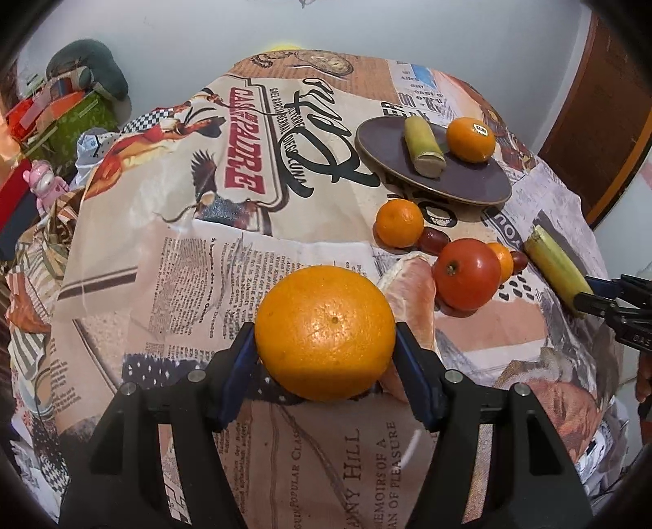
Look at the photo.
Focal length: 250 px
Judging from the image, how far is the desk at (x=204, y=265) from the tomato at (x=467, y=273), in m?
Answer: roughly 0.169 m
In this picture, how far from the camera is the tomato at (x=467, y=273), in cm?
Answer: That's 13.6 cm.
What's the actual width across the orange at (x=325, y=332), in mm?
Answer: 59 mm or so.
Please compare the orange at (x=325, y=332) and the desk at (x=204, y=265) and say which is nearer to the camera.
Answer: Closer: the orange
